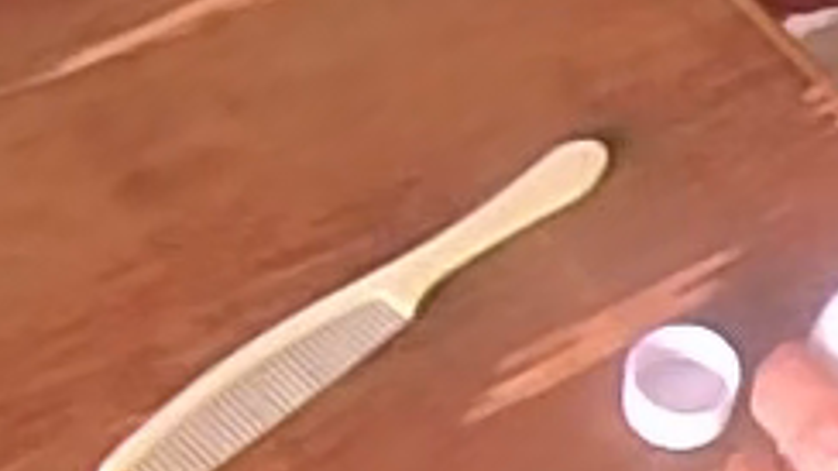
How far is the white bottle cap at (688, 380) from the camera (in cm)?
54.9
